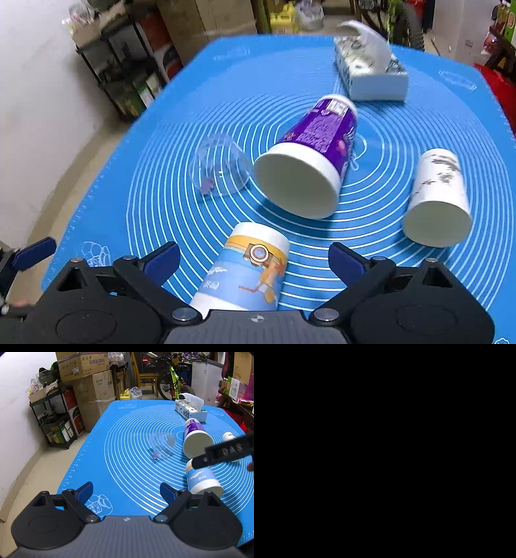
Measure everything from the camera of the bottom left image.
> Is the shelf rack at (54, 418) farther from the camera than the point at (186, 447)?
yes
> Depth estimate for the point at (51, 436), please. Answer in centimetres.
About 103.6 centimetres from the camera.
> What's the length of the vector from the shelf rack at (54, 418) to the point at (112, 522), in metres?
Roughly 1.081 metres.
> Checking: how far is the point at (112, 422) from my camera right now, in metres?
Depth: 0.437 metres.
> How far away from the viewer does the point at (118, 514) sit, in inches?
It's 7.8 inches away.
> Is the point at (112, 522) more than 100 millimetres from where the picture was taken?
no
